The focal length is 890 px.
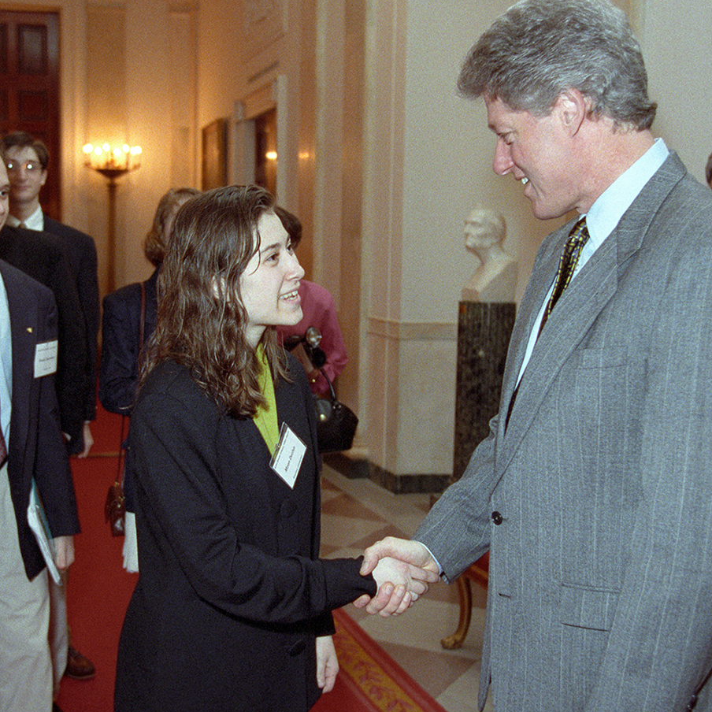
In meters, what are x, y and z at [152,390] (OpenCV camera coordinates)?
(-0.38, 0.06, 1.64)

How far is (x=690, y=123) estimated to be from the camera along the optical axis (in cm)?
349

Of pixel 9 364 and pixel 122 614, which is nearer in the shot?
pixel 9 364

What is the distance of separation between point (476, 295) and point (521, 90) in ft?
11.5

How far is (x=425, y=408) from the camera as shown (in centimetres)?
637

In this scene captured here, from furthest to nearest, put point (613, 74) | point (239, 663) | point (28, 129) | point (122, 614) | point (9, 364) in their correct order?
point (28, 129), point (122, 614), point (9, 364), point (239, 663), point (613, 74)

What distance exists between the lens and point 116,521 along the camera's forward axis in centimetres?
305

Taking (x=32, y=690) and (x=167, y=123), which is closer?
(x=32, y=690)

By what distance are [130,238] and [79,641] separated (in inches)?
390

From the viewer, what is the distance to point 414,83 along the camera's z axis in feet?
20.1

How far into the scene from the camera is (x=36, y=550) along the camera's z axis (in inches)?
99.1

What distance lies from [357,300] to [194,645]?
5421 mm

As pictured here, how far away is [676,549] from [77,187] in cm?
1272

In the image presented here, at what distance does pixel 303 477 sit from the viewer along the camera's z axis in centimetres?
179

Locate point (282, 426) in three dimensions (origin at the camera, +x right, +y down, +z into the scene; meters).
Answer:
(-0.15, 0.14, 1.79)

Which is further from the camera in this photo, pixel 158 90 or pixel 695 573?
pixel 158 90

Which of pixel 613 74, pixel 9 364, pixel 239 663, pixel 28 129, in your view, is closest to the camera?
pixel 613 74

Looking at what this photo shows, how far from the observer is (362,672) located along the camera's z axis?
357cm

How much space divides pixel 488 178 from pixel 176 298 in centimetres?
492

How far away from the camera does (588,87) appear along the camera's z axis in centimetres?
140

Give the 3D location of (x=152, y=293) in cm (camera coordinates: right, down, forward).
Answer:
(-73, -22, 319)

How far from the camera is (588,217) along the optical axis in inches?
58.5

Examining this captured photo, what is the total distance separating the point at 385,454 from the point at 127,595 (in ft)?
8.39
